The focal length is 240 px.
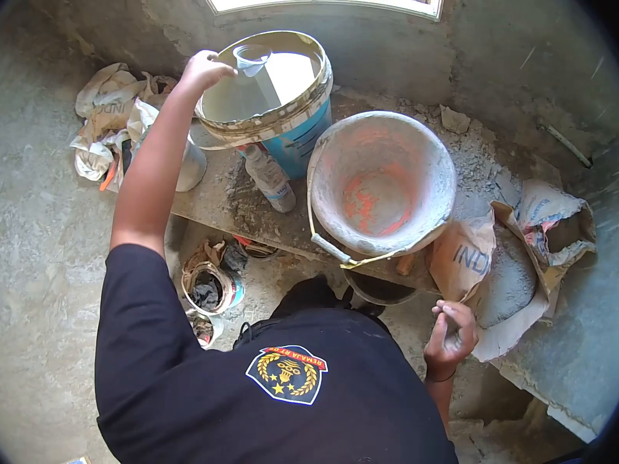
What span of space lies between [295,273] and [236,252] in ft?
1.344

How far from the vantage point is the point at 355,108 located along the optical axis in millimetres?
662

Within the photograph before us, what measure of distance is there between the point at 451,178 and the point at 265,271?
52.83 inches

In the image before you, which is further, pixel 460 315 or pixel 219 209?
pixel 219 209

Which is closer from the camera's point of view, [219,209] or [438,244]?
[438,244]

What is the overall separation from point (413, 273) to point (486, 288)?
0.692 feet

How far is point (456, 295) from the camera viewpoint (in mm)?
438

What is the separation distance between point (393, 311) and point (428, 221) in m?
1.176

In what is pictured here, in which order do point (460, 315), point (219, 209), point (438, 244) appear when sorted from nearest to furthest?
point (460, 315)
point (438, 244)
point (219, 209)

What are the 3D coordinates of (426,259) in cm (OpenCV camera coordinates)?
(29.9, 6.8, 55.3)

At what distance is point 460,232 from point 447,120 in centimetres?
34.2

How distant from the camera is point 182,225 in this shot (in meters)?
1.621

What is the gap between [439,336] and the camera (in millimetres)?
276

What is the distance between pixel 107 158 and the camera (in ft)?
2.415

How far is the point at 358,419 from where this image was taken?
180 millimetres

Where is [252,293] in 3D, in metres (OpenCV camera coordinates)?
(-0.378, 0.416, 1.529)

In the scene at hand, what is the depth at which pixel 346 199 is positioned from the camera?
0.612 metres

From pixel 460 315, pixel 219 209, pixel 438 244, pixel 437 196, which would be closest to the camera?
pixel 460 315

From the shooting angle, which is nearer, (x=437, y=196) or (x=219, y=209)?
(x=437, y=196)

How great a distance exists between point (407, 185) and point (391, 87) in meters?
0.322

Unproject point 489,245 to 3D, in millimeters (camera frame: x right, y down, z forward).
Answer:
(355, 27, 370)

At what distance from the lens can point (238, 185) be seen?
0.679 m

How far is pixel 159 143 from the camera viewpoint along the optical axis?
10.38 inches
